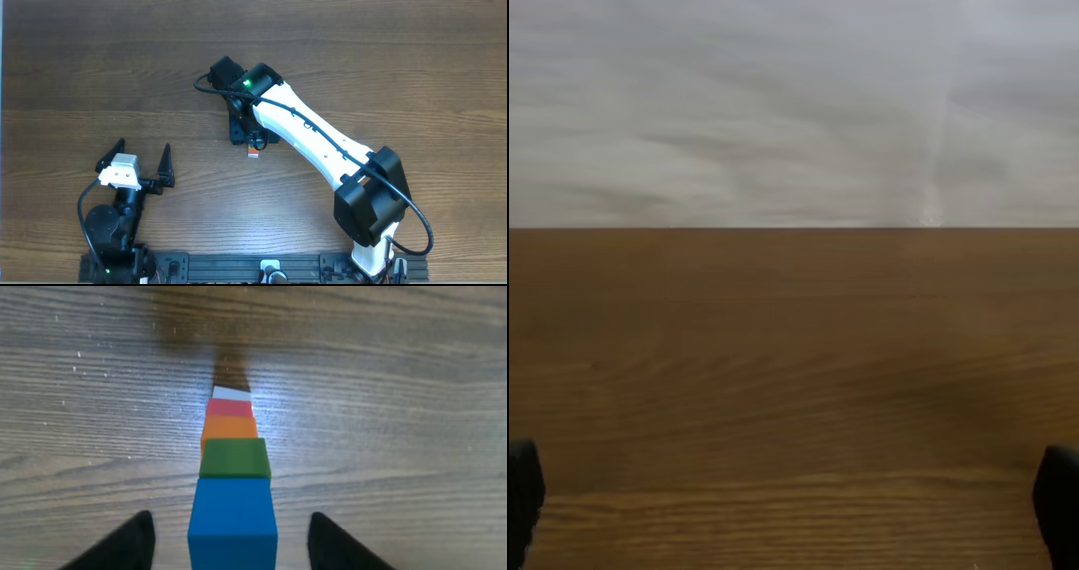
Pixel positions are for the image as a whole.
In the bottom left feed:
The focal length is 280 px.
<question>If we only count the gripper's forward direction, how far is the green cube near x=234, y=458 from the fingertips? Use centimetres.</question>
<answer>2.3 centimetres</answer>
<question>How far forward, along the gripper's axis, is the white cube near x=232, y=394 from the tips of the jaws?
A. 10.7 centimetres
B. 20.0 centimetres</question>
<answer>A</answer>
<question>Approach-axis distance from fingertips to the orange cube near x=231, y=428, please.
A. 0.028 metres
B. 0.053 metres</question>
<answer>B</answer>
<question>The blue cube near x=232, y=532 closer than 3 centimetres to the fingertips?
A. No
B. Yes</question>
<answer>B</answer>
